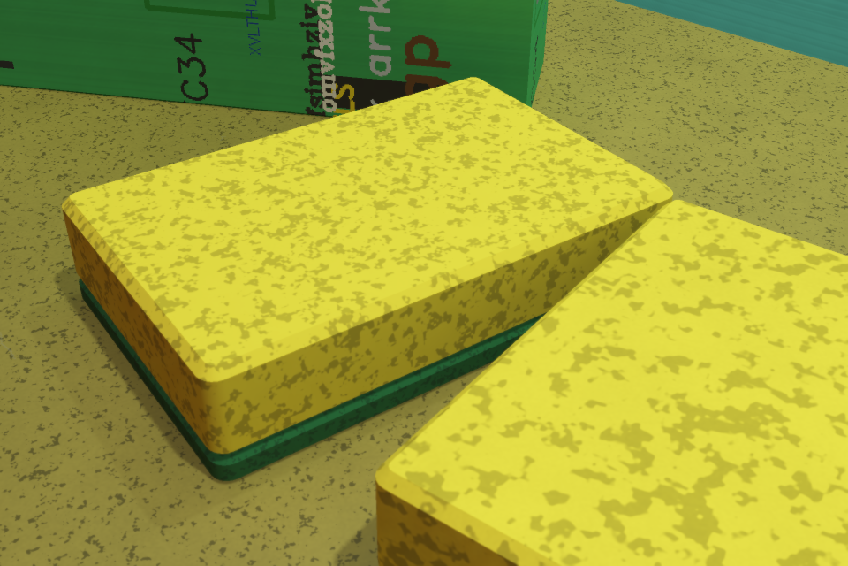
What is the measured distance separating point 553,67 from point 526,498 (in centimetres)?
22.4

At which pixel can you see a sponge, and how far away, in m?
[346,263], 0.202 m

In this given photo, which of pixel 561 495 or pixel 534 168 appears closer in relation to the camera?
pixel 561 495

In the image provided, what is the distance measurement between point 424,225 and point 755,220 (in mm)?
101

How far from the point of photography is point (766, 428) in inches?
6.34

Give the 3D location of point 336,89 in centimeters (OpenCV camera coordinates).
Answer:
(-2.6, -5.7, 30.8)

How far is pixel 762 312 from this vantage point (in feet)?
0.61

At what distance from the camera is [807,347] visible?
0.18m

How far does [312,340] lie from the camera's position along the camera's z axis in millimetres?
185

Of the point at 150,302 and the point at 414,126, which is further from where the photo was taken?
the point at 414,126

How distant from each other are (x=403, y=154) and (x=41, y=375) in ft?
0.30

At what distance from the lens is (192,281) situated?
0.20 metres

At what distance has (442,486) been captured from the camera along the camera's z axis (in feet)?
0.49

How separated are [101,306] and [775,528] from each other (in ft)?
0.48

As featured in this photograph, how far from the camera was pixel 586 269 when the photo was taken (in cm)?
22.2

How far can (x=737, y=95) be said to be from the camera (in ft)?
1.08

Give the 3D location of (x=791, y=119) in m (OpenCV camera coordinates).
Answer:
(0.112, -0.050, 0.315)

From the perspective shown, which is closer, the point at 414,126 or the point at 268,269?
the point at 268,269
